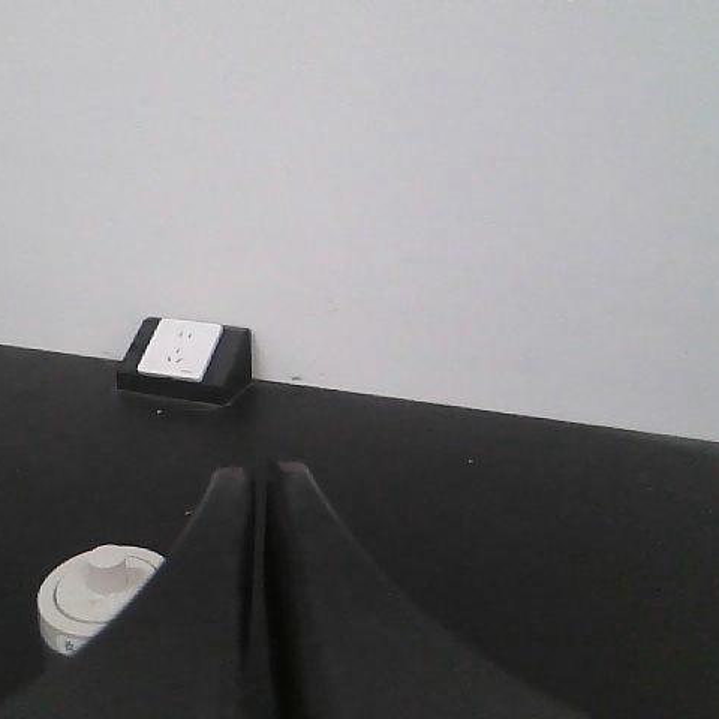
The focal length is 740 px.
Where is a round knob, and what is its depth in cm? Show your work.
Pixel: (108, 577)
Edge pixels: (107, 545), (107, 593)
Size in pixels = 593 - 545 = 48 px
True size ≈ 2.8 cm
Depth = focal length · true size / size in pixels = 740 · 2.8 / 48 = 43.2 cm
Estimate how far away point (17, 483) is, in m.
0.705
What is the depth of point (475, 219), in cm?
78.3
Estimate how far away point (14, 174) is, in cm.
97.4
